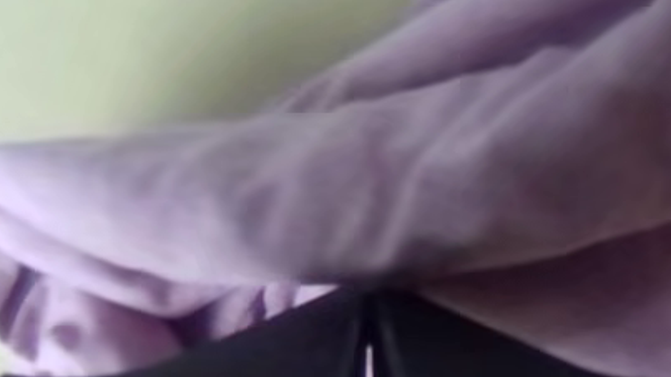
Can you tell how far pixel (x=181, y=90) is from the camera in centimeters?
21.3 centimeters

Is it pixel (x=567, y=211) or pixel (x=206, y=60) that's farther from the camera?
pixel (x=206, y=60)

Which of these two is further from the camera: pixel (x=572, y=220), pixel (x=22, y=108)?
pixel (x=22, y=108)

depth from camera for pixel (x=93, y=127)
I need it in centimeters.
20.6 centimeters

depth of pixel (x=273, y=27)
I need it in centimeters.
22.4 centimeters

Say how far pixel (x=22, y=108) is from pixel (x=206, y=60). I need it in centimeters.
8.2 centimeters

